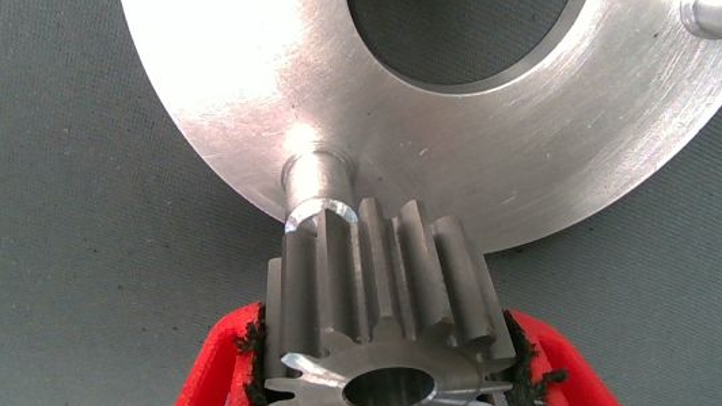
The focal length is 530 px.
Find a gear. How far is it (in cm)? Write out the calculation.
Position in the image: (388, 342)
Opposite edges: (266, 319), (504, 319)
Apparent size = 504 − 266 = 238 px
Physical size ≈ 3.8 cm
Depth = focal length × physical size ÷ apparent size = 530 × 3.8 ÷ 238 = 8.5 cm
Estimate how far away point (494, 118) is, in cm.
11.9
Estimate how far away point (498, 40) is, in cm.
11.5
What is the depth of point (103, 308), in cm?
14.3
